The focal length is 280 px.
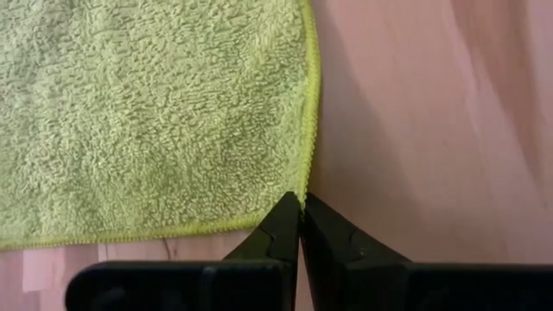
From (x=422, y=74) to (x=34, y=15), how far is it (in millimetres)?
197

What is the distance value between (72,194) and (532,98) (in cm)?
21.0

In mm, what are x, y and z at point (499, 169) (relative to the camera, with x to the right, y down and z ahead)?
(87, 5, 109)

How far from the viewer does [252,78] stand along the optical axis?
0.13m

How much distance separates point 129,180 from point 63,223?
42mm

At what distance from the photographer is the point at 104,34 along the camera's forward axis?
0.463 ft

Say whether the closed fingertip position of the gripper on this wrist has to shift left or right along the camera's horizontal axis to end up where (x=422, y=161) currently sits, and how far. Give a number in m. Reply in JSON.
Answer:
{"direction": "right", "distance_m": 0.049}

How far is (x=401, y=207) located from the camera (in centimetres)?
11.4

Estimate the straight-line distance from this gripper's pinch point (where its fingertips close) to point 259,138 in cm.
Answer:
3.7

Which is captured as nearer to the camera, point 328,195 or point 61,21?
point 328,195

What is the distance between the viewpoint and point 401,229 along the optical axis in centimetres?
11.2

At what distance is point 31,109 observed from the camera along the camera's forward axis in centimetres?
14.5

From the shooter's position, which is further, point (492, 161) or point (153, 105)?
point (153, 105)

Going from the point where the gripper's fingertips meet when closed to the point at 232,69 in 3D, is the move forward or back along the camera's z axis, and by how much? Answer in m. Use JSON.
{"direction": "forward", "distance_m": 0.019}

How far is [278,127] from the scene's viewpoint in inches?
4.88

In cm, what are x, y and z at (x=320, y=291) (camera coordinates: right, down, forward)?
(1.1, 3.6, 7.5)

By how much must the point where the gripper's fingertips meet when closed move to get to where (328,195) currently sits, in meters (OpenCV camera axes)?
(0.011, -0.003, 0.010)

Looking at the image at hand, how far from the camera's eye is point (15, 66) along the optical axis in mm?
146

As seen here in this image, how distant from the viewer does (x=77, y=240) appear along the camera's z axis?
0.14 m

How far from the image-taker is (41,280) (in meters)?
0.14

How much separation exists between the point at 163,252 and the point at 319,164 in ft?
0.27

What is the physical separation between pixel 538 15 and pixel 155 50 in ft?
0.56

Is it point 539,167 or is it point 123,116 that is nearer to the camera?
point 539,167

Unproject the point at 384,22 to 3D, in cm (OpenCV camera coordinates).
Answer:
(4.8, -6.1, 12.5)
